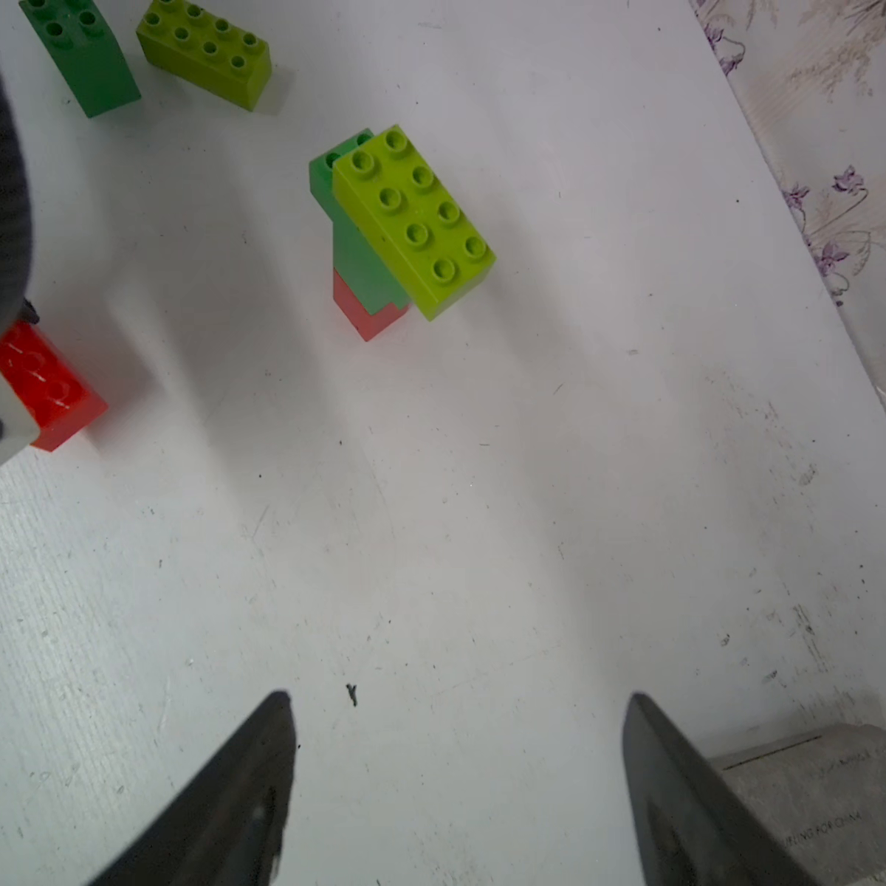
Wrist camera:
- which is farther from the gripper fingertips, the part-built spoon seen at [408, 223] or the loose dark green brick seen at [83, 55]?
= loose dark green brick
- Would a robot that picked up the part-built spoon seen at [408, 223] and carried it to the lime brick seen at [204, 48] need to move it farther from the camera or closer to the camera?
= farther
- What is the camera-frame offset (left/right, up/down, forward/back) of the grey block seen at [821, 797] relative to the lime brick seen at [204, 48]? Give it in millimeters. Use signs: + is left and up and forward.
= (-356, -402, 2)
